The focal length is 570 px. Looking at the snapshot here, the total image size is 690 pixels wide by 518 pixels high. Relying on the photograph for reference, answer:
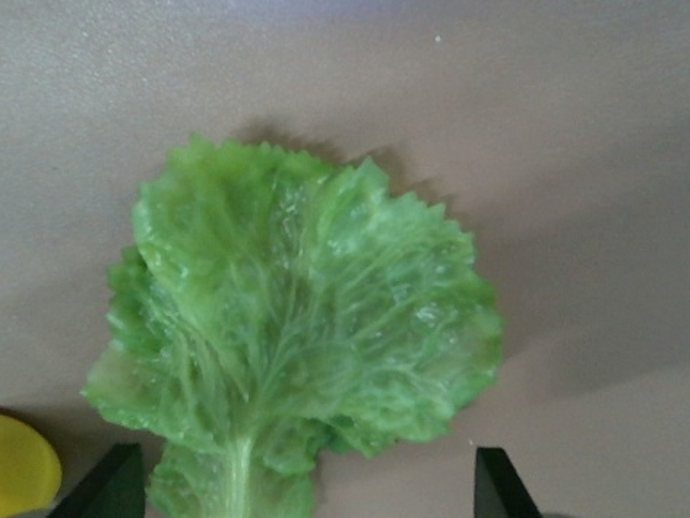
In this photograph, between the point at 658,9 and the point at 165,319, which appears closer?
the point at 658,9

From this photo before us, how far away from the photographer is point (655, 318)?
16.7 centimetres

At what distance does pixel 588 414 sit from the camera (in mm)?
185

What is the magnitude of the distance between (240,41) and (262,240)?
0.167ft

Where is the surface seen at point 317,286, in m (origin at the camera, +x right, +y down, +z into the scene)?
(-0.007, 0.007, 0.156)

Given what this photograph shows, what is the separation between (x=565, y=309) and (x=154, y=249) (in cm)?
11.8

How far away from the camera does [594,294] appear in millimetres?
166

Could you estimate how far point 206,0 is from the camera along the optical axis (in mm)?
138

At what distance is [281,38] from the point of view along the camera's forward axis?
14.1 cm

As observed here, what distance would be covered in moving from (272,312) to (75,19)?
3.57 inches

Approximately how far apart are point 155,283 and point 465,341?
0.094 metres

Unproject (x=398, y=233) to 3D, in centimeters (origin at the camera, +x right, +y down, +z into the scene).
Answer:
(1.4, -0.7, 15.3)

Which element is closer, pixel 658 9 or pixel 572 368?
pixel 658 9

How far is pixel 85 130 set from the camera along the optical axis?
156 millimetres

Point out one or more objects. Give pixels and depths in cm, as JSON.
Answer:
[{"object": "green lettuce leaf", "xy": [304, 325], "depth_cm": 15.9}]

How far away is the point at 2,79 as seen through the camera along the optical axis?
151 mm

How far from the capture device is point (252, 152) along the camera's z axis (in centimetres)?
14.5
